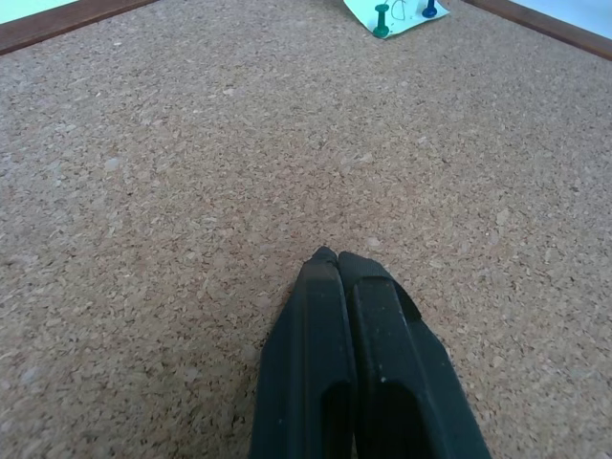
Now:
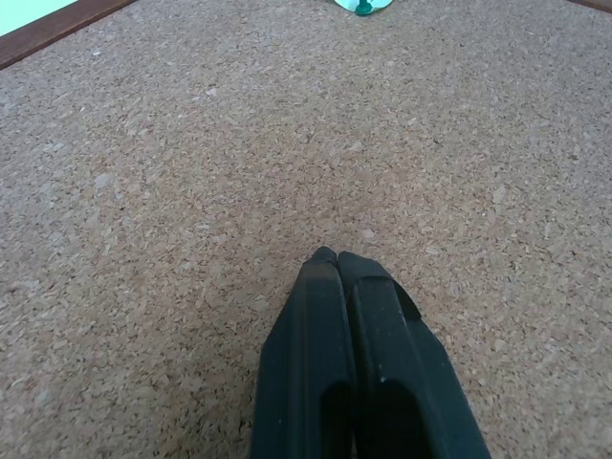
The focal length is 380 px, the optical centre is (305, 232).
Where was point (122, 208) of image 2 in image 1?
[130, 194]
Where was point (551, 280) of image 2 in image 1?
[550, 303]
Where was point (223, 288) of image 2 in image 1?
[226, 281]
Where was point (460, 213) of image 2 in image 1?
[464, 231]
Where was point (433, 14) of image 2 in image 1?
[446, 44]
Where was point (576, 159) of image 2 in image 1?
[576, 191]
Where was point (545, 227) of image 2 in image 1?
[546, 251]
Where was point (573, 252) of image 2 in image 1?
[571, 279]
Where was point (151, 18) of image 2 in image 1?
[174, 17]
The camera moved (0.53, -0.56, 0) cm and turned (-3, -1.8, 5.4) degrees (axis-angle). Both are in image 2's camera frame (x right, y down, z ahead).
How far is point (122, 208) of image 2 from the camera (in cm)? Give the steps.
Same point in image 1: (130, 194)
Lens distortion: small
Corrected for the turn = (130, 194) rotated by (3, 1.8, -5.4) degrees = (140, 190)
Parallax in x = 140 - 122 = 18 px
Pixels from centre = 140 - 305 = -165 px
Depth = (focal length * move right - pixels from centre * move ahead) / parallax = (380 * 0.53 - (-165) * 0) / 18 = (201.4 - 0) / 18 = 201.4 / 18 = 11.2 cm
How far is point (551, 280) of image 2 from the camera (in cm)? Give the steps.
Same point in image 1: (550, 303)
Lens distortion: small
Corrected for the turn = (550, 303) rotated by (3, 1.8, -5.4) degrees = (570, 260)
Parallax in y = 260 - 280 = -20 px
Pixels from centre = 260 - 232 = 28 px
Depth = (focal length * move down - pixels from centre * move ahead) / parallax = (380 * (-0.56) - 28 * 0) / (-20) = (-212.8 - 0) / (-20) = -212.8 / (-20) = 10.6 cm
